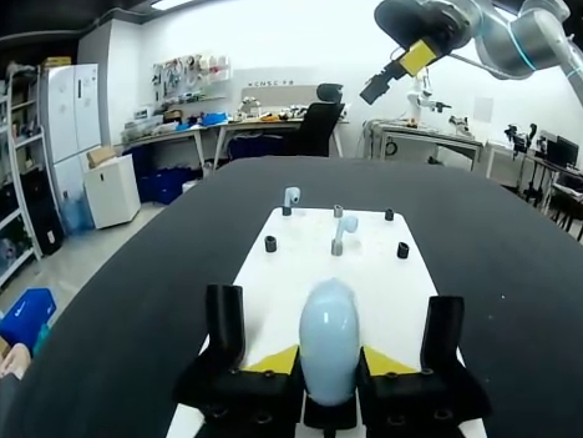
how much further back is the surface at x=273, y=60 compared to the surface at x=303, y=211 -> Close to 232 cm.
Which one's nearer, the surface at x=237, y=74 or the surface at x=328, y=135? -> Going with the surface at x=328, y=135.
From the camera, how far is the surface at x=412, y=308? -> 16 cm, roughly.
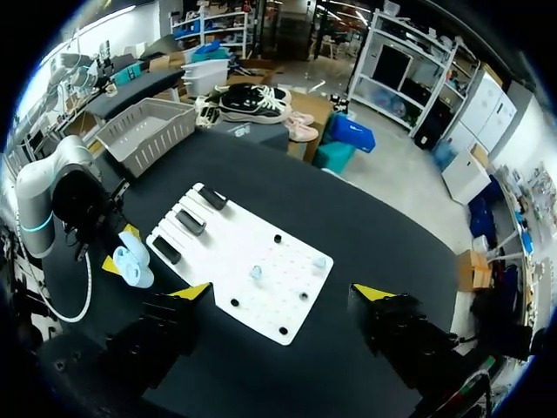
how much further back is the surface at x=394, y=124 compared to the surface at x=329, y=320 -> Close to 202 cm.
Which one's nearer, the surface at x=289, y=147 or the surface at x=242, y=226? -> Going with the surface at x=242, y=226.
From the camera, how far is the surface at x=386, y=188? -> 147 cm, roughly.
